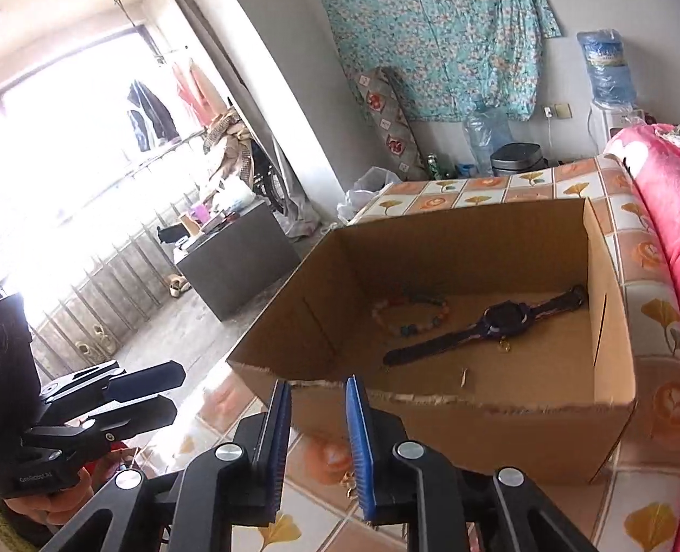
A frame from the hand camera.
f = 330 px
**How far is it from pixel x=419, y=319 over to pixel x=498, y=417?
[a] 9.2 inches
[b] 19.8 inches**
a

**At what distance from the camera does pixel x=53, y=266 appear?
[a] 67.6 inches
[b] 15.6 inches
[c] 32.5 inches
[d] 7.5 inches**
a

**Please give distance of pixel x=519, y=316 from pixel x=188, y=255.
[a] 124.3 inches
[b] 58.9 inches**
b

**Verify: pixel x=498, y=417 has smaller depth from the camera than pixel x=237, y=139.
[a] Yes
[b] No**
a

